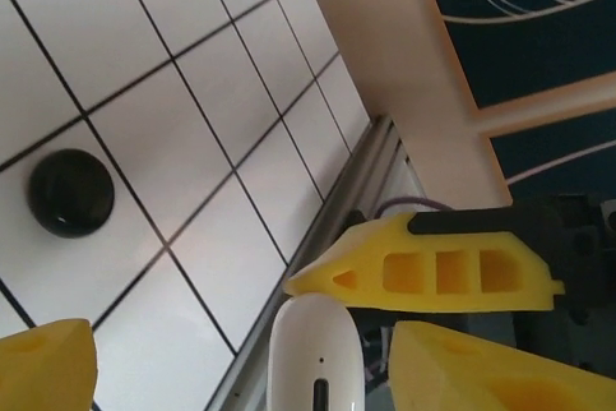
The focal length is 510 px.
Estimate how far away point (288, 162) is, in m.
0.476
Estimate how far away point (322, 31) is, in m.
0.602
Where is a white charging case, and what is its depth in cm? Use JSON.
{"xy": [315, 397], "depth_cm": 10.6}
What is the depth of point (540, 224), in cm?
12.8
